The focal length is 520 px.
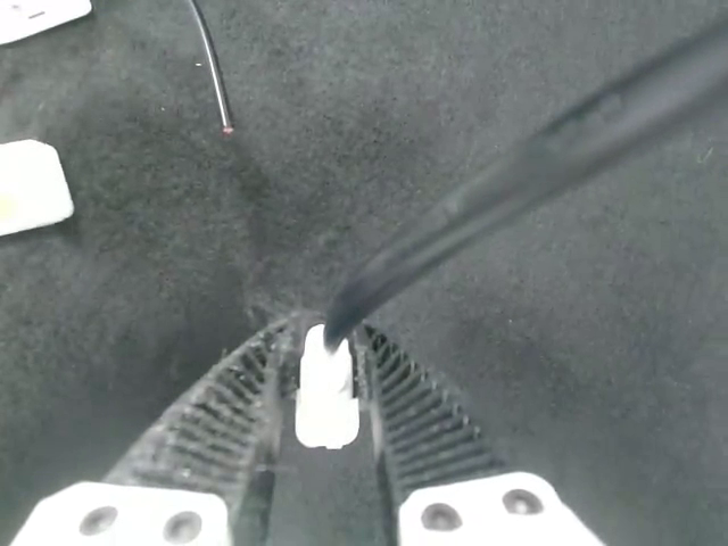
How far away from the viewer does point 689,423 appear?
0.228 metres

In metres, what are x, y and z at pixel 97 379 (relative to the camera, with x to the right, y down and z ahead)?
(-0.102, 0.045, 0.203)

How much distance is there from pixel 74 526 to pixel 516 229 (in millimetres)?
195

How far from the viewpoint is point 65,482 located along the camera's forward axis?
200mm

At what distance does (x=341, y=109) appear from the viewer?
22.0 cm

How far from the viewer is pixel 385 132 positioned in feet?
0.728

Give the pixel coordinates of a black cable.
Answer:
(513, 171)

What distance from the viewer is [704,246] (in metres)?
0.233

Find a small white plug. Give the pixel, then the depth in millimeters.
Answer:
(325, 397), 120 millimeters

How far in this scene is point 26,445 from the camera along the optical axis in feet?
0.654

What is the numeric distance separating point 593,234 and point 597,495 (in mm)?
112

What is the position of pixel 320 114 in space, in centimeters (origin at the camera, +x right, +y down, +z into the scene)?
(-1.6, -6.4, 21.9)

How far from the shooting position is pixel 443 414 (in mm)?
97

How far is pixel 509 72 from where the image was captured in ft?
0.752

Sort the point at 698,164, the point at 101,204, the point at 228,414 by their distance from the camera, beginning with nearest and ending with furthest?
the point at 228,414, the point at 101,204, the point at 698,164

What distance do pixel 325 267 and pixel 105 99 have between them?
0.368ft

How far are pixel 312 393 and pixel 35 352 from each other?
14.1 centimetres

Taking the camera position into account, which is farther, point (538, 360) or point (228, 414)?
point (538, 360)

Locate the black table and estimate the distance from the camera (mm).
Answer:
[592,375], 224 mm

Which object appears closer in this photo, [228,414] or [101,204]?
[228,414]
